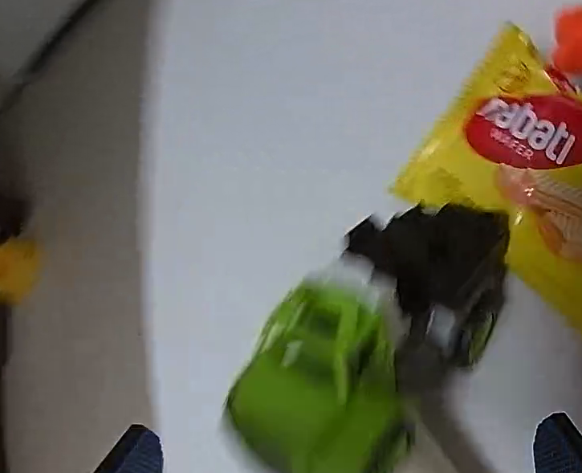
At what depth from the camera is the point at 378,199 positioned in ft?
0.698

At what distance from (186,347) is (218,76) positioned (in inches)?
6.95

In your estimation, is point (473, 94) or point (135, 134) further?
point (135, 134)

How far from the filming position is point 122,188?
1.789 metres

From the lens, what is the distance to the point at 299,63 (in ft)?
0.895

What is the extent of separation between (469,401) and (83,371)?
174.2cm

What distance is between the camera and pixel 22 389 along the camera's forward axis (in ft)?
6.421

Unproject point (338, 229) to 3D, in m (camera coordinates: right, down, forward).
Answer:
(0.021, -0.003, 0.221)

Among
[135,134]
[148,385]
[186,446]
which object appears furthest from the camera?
[135,134]

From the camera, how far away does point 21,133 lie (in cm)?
294.2

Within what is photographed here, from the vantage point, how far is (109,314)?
1618mm

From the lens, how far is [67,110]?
247.1 cm

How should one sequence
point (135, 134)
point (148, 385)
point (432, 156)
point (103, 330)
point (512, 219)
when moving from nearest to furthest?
point (512, 219), point (432, 156), point (148, 385), point (103, 330), point (135, 134)

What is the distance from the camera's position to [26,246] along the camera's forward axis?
2131 mm

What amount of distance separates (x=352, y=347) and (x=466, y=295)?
0.047 meters

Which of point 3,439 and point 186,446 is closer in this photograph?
point 186,446

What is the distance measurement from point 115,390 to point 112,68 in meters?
1.545

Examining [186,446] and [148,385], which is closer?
[186,446]

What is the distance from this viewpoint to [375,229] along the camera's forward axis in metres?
0.155

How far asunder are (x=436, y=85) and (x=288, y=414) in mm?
164

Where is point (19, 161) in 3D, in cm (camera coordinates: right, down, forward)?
(-171.8, -50.9, 276.9)

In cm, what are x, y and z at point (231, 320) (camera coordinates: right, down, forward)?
(-3.0, 4.2, 24.5)

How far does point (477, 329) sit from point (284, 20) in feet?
0.762
